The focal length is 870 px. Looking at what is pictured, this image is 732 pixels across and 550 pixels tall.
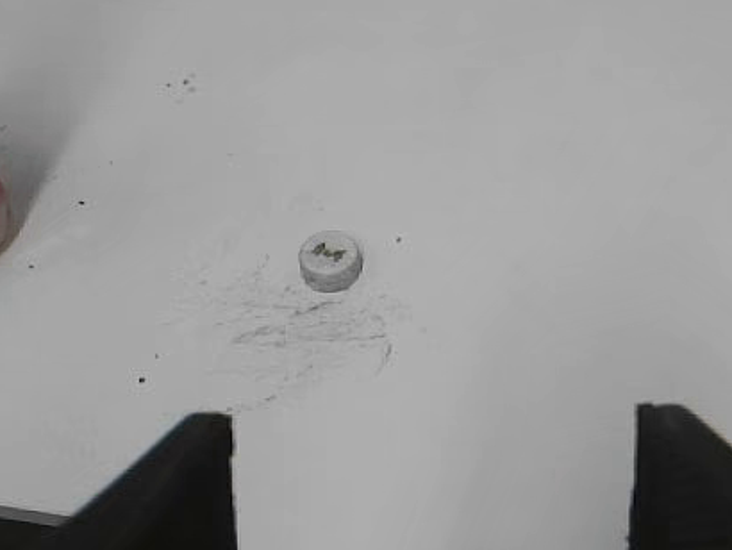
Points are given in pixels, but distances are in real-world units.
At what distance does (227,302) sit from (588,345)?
0.17 metres

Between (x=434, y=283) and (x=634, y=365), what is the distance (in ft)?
0.34

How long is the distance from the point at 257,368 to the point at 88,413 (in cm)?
7.5

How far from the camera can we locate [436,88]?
1.663 ft

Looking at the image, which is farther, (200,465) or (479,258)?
(479,258)

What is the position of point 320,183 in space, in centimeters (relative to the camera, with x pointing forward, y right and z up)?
(47.1, -2.4, 4.9)

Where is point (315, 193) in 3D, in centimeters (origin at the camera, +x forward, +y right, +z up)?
(46.7, -2.7, 4.3)

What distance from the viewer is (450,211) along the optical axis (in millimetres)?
451

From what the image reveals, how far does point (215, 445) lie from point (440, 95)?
41.8 cm

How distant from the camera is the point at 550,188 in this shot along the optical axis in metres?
0.45

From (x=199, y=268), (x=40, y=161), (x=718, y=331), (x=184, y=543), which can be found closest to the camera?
(x=184, y=543)

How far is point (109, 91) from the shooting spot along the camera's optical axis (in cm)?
52.6

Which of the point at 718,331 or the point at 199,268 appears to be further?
the point at 199,268

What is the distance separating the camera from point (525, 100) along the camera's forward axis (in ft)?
1.62

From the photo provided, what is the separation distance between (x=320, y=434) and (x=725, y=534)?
0.30 meters

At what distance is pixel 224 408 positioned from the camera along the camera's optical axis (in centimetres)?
39.4

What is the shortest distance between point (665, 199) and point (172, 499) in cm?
39.4

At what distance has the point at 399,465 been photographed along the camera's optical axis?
0.37 m

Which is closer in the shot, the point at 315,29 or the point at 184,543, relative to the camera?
the point at 184,543

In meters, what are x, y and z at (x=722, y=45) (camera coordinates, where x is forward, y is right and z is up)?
(0.509, 0.211, 0.137)

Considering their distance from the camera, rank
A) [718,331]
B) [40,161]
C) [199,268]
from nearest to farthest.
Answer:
[718,331]
[199,268]
[40,161]

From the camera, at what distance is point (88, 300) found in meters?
0.44

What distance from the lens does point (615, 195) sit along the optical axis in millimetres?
448
